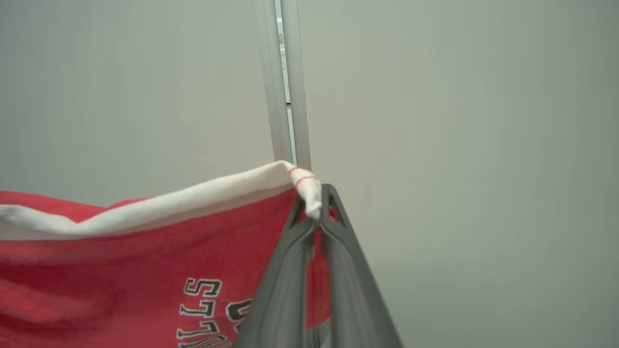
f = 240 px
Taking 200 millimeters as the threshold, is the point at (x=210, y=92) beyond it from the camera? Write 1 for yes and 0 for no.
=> 1
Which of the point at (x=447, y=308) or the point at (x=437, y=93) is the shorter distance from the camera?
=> the point at (x=437, y=93)
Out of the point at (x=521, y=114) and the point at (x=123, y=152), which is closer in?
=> the point at (x=521, y=114)
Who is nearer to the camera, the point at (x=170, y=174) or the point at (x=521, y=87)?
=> the point at (x=521, y=87)
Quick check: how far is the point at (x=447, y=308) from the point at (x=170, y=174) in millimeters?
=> 707 millimeters
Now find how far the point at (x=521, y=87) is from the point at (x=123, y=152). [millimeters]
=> 844 millimeters
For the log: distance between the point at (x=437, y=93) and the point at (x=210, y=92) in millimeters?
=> 458 millimeters
